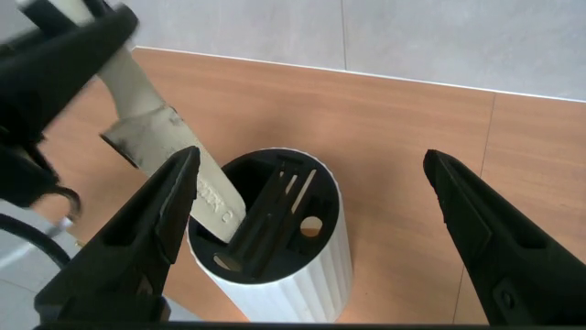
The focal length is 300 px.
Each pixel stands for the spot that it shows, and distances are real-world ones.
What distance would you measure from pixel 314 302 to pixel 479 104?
513 millimetres

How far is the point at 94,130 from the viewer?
2.726 ft

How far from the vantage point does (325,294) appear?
296 millimetres

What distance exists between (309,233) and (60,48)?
210 mm

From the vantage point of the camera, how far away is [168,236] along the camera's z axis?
0.293ft

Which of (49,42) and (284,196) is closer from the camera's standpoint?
(49,42)

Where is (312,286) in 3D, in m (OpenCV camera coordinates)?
(0.018, 0.107, 0.263)

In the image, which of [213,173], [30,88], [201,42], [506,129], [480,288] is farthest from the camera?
[201,42]

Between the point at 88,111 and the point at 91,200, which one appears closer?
the point at 91,200

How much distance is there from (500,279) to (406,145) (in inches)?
19.53

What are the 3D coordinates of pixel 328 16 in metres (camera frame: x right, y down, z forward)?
(0.079, -0.321, 0.647)

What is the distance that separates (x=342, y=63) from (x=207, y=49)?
44.7 centimetres

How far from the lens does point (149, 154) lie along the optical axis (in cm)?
18.6

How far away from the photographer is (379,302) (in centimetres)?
38.8

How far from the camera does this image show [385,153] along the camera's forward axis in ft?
1.785

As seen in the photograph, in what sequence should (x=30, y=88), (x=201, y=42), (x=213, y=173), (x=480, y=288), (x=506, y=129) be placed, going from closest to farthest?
(x=480, y=288) → (x=30, y=88) → (x=213, y=173) → (x=506, y=129) → (x=201, y=42)

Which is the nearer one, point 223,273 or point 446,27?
point 223,273

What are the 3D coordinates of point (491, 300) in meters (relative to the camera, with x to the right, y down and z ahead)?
(0.057, 0.038, 0.084)

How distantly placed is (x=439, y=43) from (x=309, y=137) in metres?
0.311

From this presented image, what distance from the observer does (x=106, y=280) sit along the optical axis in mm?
66

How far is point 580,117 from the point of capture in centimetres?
50.3

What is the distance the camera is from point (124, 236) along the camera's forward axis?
3.16 inches

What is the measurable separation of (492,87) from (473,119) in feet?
0.335
